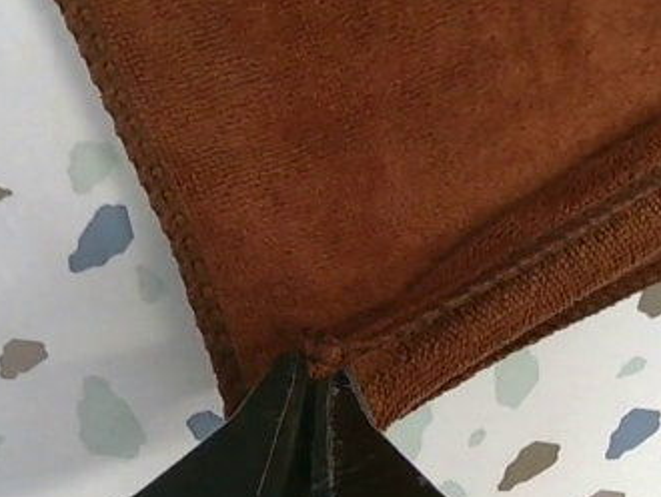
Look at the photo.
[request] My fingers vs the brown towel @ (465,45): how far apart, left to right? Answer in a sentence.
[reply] With respect to the gripper tips, the lateral displacement of the brown towel @ (465,45) is 3.1 centimeters right.
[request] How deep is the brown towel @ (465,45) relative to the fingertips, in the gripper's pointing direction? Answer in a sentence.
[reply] Measured along the approach axis, the fingertips are short of the brown towel @ (465,45) by 5.3 centimeters.
